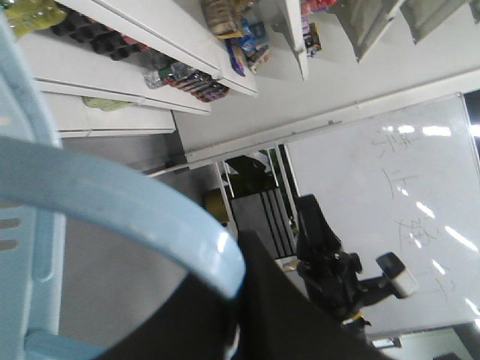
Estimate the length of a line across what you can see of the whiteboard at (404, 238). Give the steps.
Physical span ≈ 114.8 cm
Endpoints: (373, 117), (428, 328)
Apparent span = √((428 − 373)² + (328 − 117)²) = 218 px
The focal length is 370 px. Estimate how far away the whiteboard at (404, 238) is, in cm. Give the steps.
Depth = focal length × physical span / apparent span = 370 × 114.8 / 218 = 194.8 cm
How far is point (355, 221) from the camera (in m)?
1.976
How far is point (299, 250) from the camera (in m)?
0.452
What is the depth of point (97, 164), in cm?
7.2
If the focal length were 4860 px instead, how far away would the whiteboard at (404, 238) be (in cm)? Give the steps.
Depth = focal length × physical span / apparent span = 4860 × 114.8 / 218 = 2559.3 cm
